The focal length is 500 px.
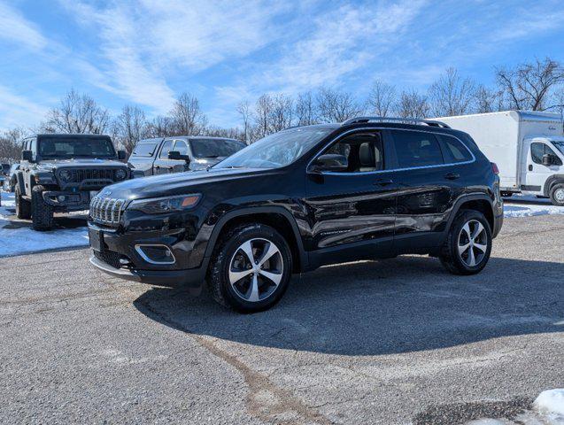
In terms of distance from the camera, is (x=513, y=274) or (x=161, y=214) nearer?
(x=161, y=214)

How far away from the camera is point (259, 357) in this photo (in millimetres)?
3551

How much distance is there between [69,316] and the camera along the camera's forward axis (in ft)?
14.8

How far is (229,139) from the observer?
12.6 m

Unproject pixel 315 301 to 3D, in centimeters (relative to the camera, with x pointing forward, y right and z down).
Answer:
(491, 33, 88)

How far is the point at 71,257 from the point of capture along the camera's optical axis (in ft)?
24.4

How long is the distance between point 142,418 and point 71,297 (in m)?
2.84

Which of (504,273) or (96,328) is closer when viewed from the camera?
(96,328)

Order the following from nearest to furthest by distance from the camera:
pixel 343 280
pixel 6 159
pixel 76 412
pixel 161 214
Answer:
pixel 76 412 → pixel 161 214 → pixel 343 280 → pixel 6 159

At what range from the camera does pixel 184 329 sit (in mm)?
4121

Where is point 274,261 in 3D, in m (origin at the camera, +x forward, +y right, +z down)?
(4.57, -0.07, 0.45)

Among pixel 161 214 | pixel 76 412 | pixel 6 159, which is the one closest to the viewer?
pixel 76 412

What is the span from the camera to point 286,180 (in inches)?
183

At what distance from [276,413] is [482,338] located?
77.0 inches

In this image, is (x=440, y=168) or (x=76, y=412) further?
(x=440, y=168)

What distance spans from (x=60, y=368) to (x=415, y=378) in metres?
2.35

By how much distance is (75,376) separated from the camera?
3.23 meters

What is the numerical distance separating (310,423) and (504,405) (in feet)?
3.65

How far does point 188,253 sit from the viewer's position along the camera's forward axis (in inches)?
163

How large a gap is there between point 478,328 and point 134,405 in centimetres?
279

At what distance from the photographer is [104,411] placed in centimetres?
278

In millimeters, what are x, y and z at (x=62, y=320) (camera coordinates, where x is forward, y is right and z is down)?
(4391, -1933, 955)

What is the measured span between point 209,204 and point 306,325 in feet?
4.31
